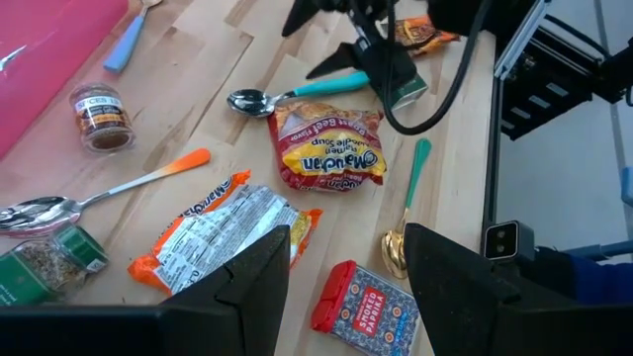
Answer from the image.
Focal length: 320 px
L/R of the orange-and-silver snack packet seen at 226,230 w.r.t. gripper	left
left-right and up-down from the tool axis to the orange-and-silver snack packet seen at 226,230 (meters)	left 0.088, down 0.076
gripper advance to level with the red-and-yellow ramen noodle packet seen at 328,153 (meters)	0.221
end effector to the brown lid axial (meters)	0.179
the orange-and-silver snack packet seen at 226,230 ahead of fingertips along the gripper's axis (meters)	0.143
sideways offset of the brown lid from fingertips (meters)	left 0.198
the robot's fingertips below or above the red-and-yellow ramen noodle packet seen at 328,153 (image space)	below
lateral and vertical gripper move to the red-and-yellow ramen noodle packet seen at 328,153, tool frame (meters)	left 0.001, down 0.030
